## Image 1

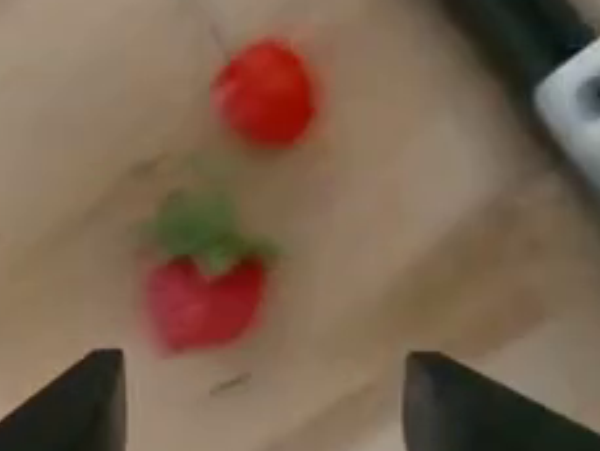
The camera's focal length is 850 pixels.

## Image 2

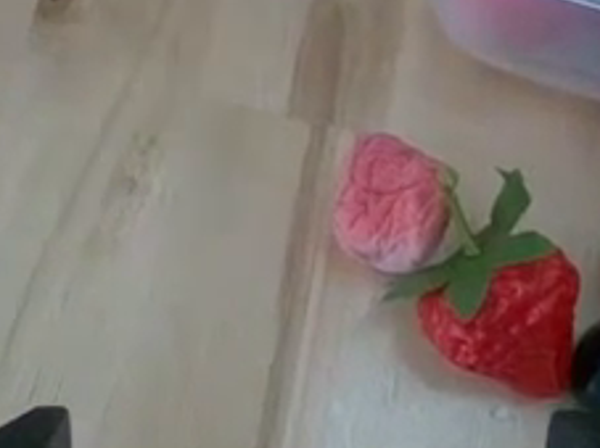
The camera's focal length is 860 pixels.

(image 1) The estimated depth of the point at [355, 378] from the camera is 0.218 meters.
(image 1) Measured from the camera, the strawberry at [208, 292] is 0.206 meters away.
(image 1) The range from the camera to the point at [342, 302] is 0.218 meters.
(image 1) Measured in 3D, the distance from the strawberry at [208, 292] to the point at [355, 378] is 0.044 meters.
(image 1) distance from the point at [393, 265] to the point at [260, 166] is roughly 0.042 meters
